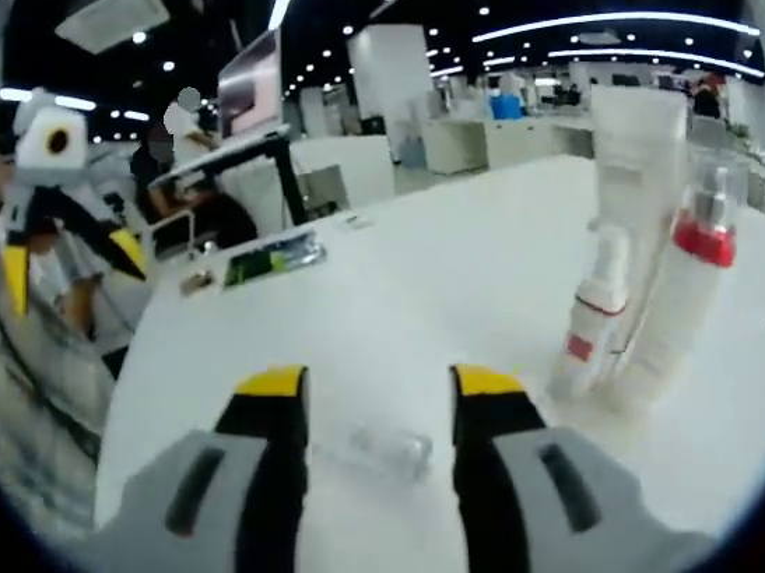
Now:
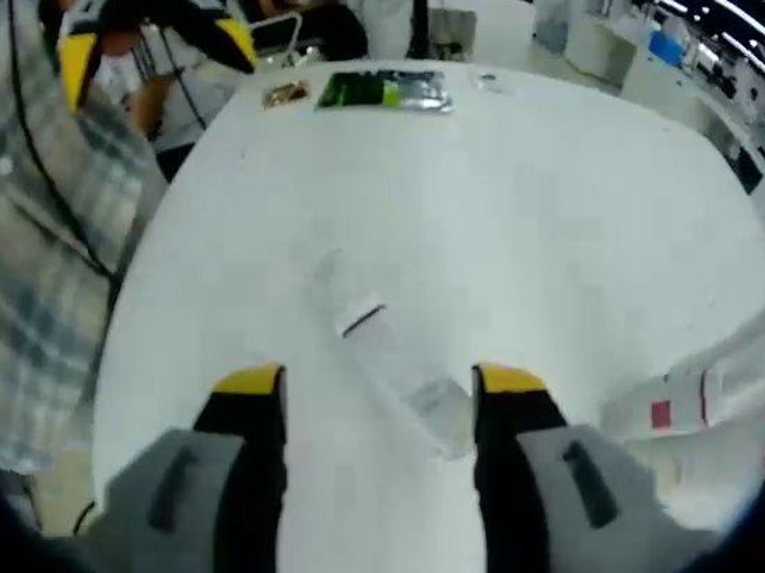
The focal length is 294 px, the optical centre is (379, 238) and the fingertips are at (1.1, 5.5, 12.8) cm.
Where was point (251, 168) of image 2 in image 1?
[182, 349]
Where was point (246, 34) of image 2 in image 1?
[145, 239]
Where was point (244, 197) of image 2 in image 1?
[185, 368]
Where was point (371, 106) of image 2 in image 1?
[265, 275]
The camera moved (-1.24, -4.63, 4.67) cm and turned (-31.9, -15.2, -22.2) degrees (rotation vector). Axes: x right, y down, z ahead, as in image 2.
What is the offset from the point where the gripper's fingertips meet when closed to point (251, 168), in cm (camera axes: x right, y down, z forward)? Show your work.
Same point in image 1: (182, 349)
Lens distortion: too large to triangulate
Depth by eye: about 24.4 cm
Right of the camera: about -11.7 cm
Down from the camera: about -6.4 cm
From the fingertips = (right, down, depth) - fingertips = (-11.7, -6.4, 24.4) - (1.1, 5.5, 12.8) = (-12.8, -11.9, 11.6) cm
Is that point where the fingertips would close? no
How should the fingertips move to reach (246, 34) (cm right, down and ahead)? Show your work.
Same point in image 1: (145, 239)
Lens distortion: too large to triangulate
Depth by eye: about 13.9 cm
Right of the camera: about -8.5 cm
Down from the camera: about -13.0 cm
From the fingertips = (right, down, depth) - fingertips = (-8.5, -13.0, 13.9) - (1.1, 5.5, 12.8) = (-9.6, -18.5, 1.1) cm
Is that point where the fingertips would close? no
